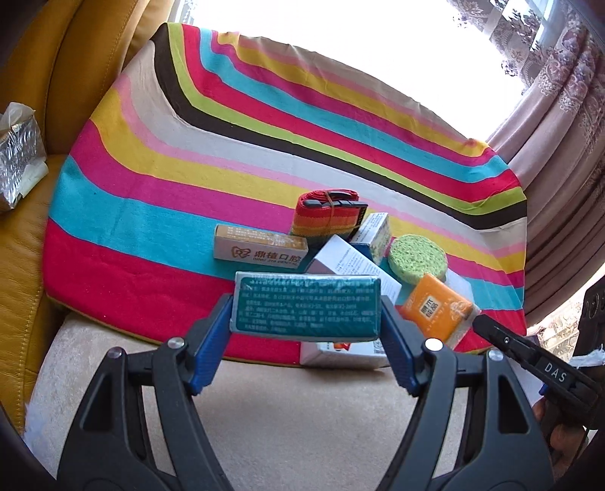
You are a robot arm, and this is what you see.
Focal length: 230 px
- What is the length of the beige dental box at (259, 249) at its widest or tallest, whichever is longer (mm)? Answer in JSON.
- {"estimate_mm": 80}
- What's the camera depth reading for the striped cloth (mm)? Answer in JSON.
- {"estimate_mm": 199}
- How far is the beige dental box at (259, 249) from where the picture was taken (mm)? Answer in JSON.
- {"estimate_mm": 192}
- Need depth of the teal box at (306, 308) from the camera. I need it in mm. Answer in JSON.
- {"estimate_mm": 98}
